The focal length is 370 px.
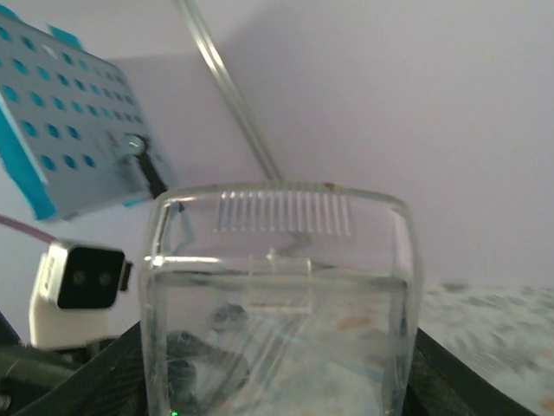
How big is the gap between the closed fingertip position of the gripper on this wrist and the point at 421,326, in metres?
0.654

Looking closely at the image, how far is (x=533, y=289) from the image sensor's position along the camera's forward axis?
0.618m

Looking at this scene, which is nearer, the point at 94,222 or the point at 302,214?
the point at 302,214

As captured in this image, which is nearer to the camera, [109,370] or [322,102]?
[109,370]

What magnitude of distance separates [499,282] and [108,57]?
2.807 ft

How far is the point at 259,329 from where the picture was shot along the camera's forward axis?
6.3 cm

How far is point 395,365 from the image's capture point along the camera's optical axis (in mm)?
68

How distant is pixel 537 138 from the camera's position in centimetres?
50.9

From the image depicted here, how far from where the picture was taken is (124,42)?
2.506 ft

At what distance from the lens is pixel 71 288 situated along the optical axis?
0.748ft

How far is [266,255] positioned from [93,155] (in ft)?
1.705

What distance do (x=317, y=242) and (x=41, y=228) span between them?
69.5cm

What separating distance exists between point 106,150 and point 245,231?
558 mm

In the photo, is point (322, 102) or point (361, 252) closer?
point (361, 252)

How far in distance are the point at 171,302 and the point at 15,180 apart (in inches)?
16.51

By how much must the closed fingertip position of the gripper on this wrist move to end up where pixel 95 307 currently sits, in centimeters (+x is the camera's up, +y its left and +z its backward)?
(-3.1, 12.0, -14.7)

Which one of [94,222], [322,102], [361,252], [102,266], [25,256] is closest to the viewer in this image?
[361,252]

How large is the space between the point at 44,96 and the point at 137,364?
0.506 m

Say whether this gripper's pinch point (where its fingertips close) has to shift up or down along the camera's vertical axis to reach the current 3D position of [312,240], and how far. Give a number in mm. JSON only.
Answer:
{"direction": "up", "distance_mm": 29}

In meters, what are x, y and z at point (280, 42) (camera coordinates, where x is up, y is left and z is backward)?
(0.325, -0.007, -0.734)

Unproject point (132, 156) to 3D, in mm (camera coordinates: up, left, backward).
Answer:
(82, 232, -591)

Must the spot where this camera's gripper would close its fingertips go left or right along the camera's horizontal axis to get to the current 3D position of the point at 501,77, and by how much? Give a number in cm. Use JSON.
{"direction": "right", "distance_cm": 30.2}

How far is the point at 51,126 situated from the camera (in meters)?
0.445

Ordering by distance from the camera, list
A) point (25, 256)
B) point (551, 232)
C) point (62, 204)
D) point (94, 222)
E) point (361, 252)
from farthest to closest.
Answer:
point (94, 222)
point (25, 256)
point (551, 232)
point (62, 204)
point (361, 252)

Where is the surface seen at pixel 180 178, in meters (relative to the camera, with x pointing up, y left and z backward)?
(0.062, 0.208, -0.798)

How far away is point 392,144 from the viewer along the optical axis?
0.672 metres

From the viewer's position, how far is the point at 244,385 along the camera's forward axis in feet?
0.214
